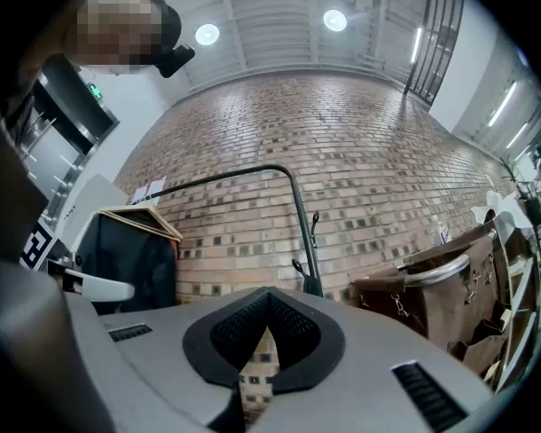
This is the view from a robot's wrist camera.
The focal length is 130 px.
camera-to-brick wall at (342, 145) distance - 34 inches
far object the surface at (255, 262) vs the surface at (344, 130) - The surface at (344, 130)
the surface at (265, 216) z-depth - 27 inches
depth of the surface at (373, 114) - 43 inches
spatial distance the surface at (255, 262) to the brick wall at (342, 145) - 39 inches
